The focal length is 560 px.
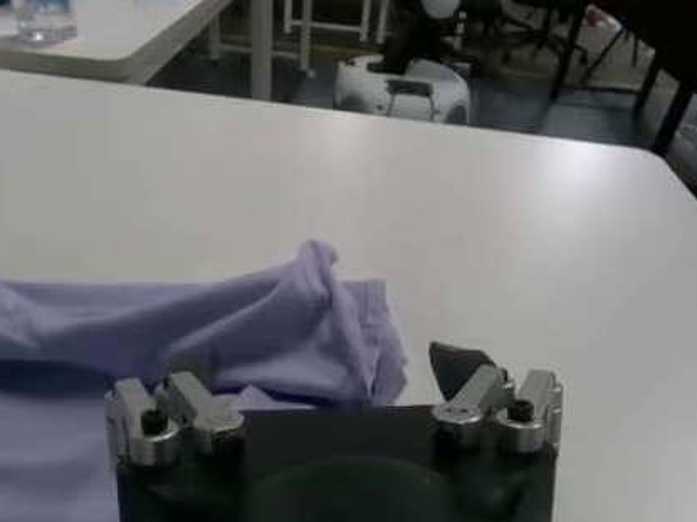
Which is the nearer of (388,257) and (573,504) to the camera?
(573,504)

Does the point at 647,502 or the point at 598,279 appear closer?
the point at 647,502

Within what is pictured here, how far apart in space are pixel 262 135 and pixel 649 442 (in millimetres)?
394

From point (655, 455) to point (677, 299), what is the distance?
14.6 cm

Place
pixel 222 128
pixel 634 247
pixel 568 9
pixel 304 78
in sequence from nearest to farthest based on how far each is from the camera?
pixel 634 247 → pixel 222 128 → pixel 304 78 → pixel 568 9

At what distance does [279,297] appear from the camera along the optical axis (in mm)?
278

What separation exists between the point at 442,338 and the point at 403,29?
2232mm

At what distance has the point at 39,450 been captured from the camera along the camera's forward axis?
24.3 cm

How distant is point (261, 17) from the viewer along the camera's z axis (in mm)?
1680

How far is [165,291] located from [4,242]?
0.405 feet

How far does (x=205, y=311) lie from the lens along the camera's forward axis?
28.7 cm

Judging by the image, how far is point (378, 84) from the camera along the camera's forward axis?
2.181m

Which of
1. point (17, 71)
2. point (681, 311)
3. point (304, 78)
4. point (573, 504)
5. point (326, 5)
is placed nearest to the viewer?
point (573, 504)

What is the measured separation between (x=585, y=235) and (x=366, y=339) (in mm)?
233

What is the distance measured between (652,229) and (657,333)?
136 millimetres

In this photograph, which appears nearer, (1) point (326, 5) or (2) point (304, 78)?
(2) point (304, 78)

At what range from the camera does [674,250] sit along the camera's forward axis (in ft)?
1.417

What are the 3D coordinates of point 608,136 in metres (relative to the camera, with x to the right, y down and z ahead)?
(1.242, -0.592, 2.686)

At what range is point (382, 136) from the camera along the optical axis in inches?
21.40

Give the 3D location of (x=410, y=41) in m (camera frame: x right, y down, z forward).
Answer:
(0.253, -0.900, 2.305)

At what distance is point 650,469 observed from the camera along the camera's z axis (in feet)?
0.885

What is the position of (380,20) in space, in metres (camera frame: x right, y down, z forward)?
(0.199, -1.516, 3.555)

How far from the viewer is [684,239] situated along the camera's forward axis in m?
0.448
